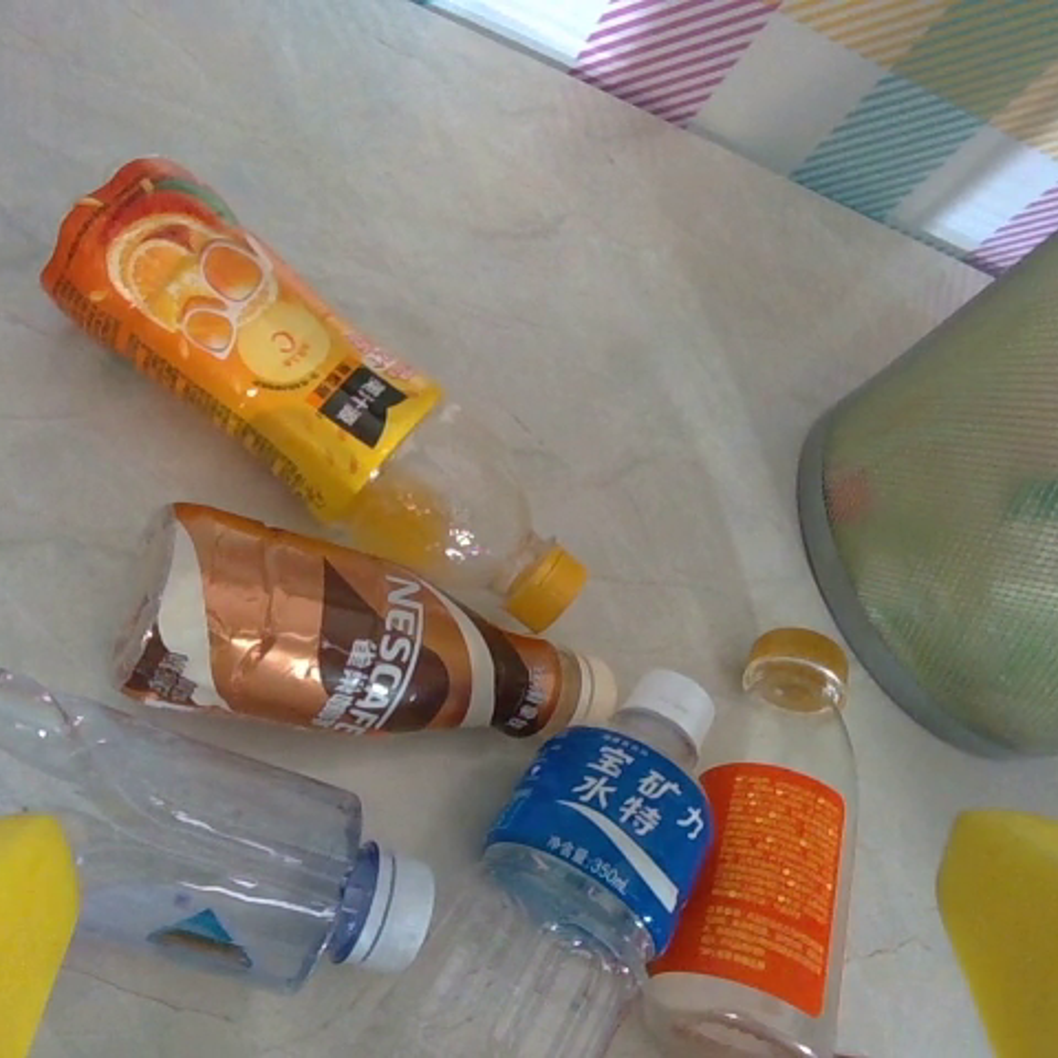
Trading the positions of the white cap near (x=666, y=693) and the orange juice bottle near (x=155, y=270), which of them, the white cap near (x=666, y=693) or the orange juice bottle near (x=155, y=270), moves to the right?

the orange juice bottle

Is pulling the orange-label bottle near (x=759, y=915) to the left in the photo a way to move it away from the orange juice bottle near (x=155, y=270)?

no

Where would you grab the orange-label bottle near (x=759, y=915), its right or left side, to pull it out toward the nearest side edge of the image?

right

